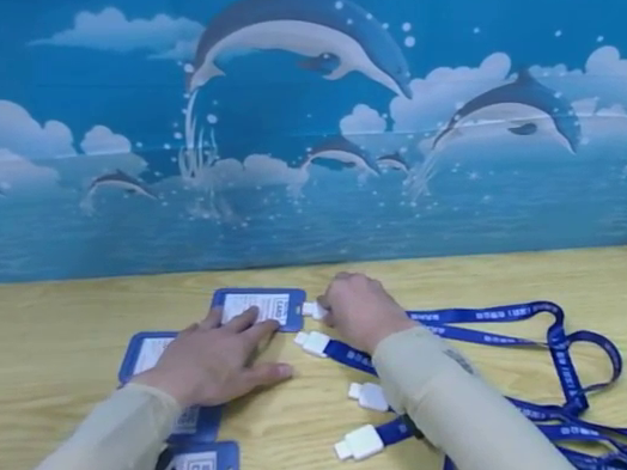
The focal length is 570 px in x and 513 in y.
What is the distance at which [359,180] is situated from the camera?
1.968 feet

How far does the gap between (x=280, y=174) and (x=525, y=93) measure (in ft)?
0.853

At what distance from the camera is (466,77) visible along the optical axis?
50.6 centimetres

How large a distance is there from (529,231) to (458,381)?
34.0 centimetres

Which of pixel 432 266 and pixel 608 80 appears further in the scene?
pixel 432 266

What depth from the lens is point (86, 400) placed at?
0.603 m

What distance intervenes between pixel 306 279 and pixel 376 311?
0.606ft

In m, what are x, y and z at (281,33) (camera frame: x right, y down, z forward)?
(-0.027, -0.186, 0.459)

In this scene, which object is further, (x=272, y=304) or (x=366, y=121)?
(x=272, y=304)

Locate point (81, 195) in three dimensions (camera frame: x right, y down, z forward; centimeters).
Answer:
(-24.0, -4.6, 59.8)

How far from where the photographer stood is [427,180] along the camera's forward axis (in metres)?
0.608

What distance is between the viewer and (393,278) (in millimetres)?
716

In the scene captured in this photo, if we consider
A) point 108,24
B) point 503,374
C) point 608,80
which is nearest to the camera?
point 108,24

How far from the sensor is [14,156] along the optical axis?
54.4 cm

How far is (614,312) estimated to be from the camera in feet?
2.155

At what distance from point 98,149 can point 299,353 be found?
31.1 centimetres

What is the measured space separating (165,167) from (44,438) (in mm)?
307

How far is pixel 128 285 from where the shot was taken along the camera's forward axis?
723 millimetres

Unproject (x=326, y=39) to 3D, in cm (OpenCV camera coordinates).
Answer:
(1.1, -18.4, 46.8)

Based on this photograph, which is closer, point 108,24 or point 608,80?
point 108,24

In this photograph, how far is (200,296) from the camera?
0.708 metres

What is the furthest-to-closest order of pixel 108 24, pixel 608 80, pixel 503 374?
pixel 503 374, pixel 608 80, pixel 108 24

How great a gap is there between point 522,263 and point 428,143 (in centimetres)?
27.1
